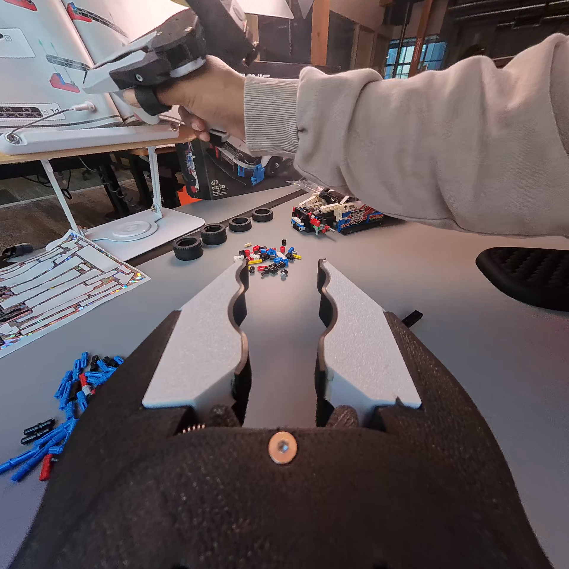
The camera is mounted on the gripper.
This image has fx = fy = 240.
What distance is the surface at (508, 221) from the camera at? I'd say 21.6 cm.
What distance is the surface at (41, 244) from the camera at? I'd say 187.4 cm.
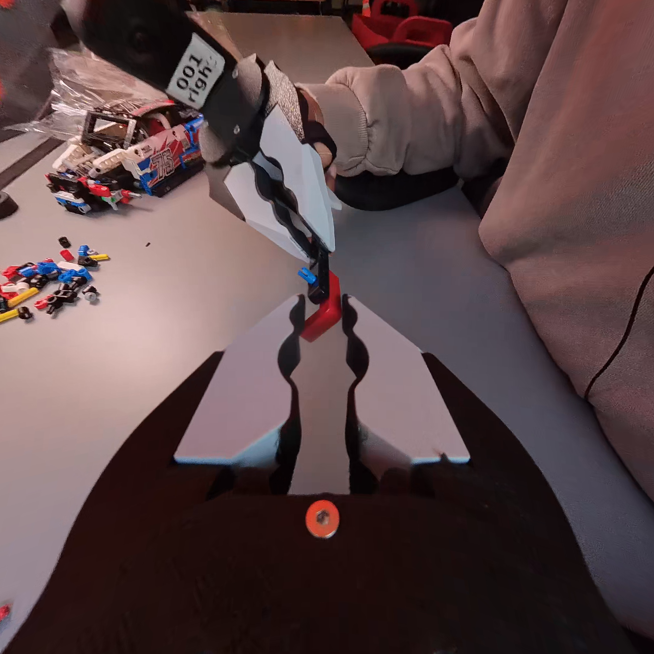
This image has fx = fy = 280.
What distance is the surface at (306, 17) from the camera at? I'd say 117.2 cm.
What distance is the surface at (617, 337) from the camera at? I'd say 16.7 cm.
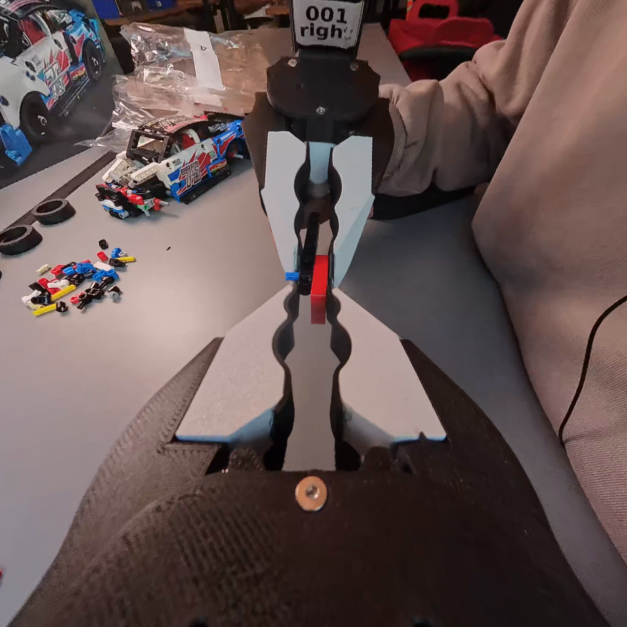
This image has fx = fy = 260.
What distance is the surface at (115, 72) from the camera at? I'd say 50.4 cm.
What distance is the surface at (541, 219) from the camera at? I'd say 18.4 cm.
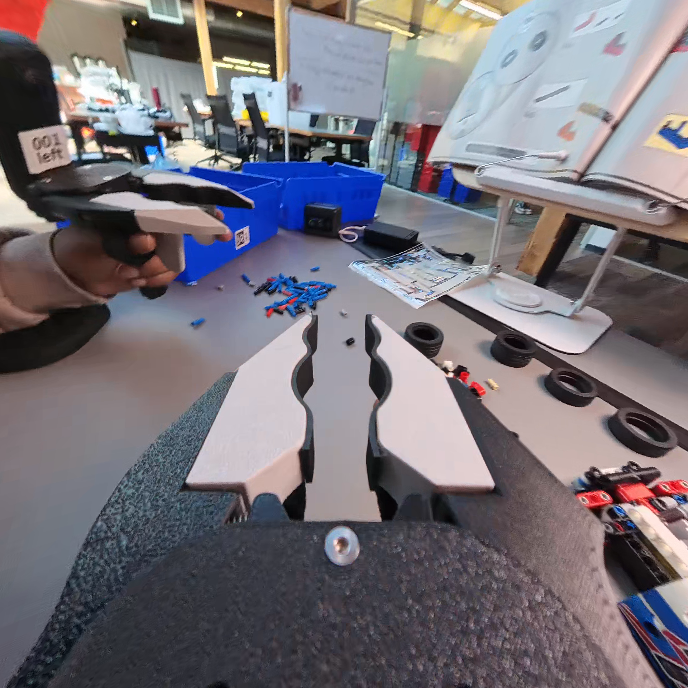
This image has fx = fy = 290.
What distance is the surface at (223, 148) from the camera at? I'd say 419.4 cm.
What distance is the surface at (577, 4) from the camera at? I'd say 32.3 cm.
